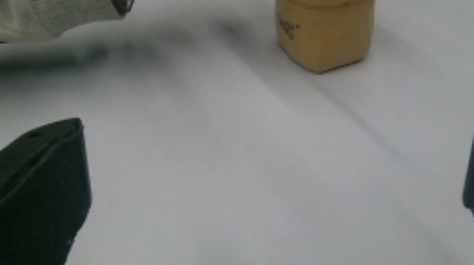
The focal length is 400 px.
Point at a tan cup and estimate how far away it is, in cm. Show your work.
Location: (325, 4)
Opposite edges: (276, 8), (373, 8)
Size in pixels = 373 - 276 = 97 px
Real size: about 7.2 cm
Distance = focal length * real size / size in pixels = 400 * 7.2 / 97 = 29.7 cm
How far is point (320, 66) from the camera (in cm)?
30.6
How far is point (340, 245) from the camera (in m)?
0.20
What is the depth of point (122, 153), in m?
0.27
